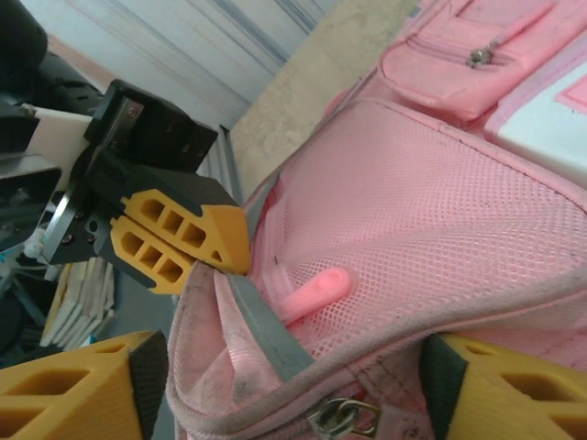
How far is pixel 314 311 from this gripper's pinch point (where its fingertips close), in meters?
0.03

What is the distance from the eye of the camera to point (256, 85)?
690 mm

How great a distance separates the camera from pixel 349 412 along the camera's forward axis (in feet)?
0.29

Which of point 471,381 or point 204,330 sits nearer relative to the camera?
point 471,381

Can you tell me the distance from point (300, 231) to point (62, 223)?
0.12 metres

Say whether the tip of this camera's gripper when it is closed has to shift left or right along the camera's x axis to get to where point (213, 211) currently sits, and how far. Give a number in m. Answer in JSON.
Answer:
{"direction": "left", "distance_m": 0.038}

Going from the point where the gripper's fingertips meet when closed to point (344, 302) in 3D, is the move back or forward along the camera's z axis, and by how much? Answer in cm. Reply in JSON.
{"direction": "forward", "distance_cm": 2.6}

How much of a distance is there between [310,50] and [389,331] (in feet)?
1.83

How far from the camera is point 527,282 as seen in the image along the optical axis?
89 mm

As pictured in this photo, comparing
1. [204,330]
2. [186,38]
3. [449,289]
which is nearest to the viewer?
[449,289]

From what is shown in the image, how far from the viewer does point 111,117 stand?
178 mm

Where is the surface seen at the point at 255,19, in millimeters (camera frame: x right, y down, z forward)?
(-62, -341, 618)

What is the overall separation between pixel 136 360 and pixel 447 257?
3.46 inches

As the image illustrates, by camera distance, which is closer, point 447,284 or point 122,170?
point 447,284

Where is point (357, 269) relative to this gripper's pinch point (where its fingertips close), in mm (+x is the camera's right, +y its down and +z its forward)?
(23, -16, 34)

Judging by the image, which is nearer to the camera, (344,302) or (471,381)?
(471,381)

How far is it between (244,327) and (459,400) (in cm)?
7.4

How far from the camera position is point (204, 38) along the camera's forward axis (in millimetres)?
621

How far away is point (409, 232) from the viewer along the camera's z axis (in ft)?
0.41

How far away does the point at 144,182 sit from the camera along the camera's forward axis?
170mm

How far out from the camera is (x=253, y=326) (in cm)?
12.5

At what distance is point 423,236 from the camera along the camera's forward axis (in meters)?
0.12

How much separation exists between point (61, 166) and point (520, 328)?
20.1 cm

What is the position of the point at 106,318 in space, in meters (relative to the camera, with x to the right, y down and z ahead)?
(-0.363, 0.199, 0.707)

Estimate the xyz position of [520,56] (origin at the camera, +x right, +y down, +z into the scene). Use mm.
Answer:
(109, -77, 170)

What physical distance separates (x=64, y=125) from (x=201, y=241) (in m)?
0.08

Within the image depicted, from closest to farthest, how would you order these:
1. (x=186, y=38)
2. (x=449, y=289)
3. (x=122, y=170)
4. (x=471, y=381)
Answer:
(x=471, y=381) < (x=449, y=289) < (x=122, y=170) < (x=186, y=38)
